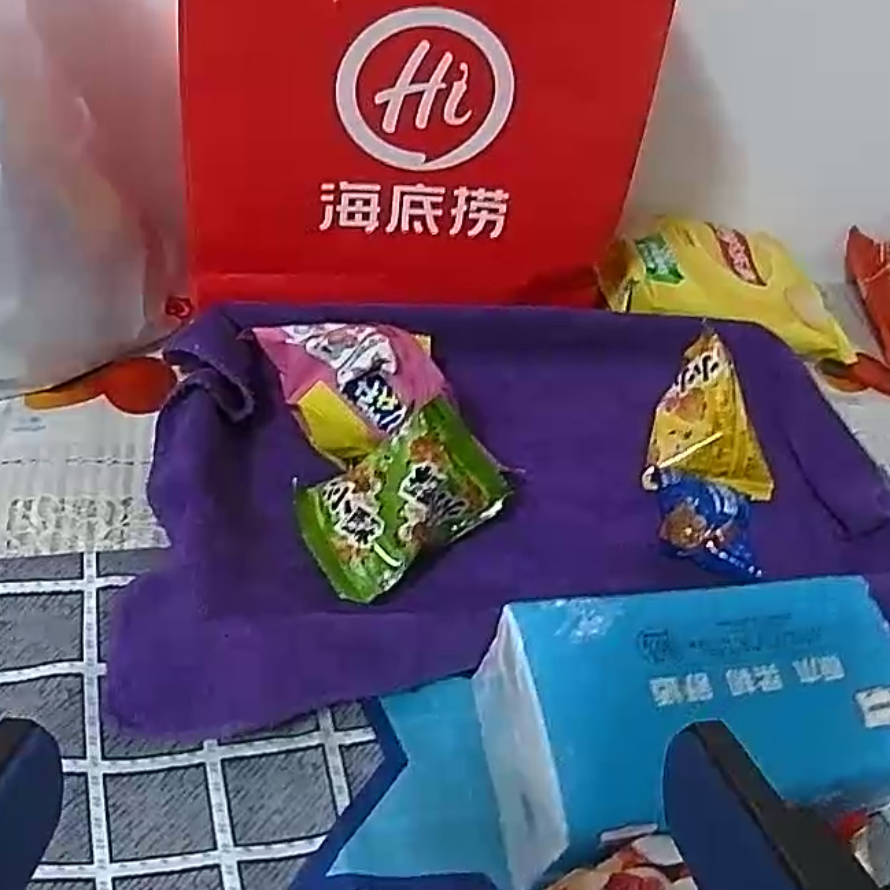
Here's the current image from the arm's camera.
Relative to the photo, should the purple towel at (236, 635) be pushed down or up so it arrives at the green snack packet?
up
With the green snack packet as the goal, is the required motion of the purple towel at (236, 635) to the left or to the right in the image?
right
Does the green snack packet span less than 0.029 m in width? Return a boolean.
false
